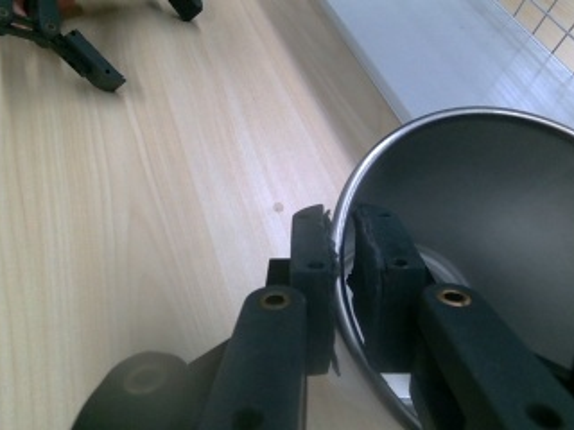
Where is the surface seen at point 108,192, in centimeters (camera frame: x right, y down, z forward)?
(-10.3, -1.3, 23.0)

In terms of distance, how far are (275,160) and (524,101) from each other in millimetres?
185

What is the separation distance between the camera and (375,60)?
282 mm

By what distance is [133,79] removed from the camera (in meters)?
0.28

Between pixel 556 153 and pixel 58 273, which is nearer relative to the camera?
pixel 556 153

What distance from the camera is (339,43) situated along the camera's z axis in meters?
0.31

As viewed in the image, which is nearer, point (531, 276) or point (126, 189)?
point (531, 276)

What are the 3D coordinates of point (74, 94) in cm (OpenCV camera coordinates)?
(-14.2, -8.1, 26.7)

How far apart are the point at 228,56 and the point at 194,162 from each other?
10.3cm

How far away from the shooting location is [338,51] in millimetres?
309

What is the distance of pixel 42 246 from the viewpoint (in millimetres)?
211

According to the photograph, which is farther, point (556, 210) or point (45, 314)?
point (45, 314)

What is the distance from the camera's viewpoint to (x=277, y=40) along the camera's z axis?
31.1 centimetres

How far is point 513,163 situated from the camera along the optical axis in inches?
5.65

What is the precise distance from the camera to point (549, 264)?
5.77 inches

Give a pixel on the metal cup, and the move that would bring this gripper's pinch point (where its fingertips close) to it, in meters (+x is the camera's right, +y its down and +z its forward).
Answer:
[539, 251], offset (0.087, 0.008, 0.039)

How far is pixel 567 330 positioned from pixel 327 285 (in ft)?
0.36

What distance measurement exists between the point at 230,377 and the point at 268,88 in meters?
0.26
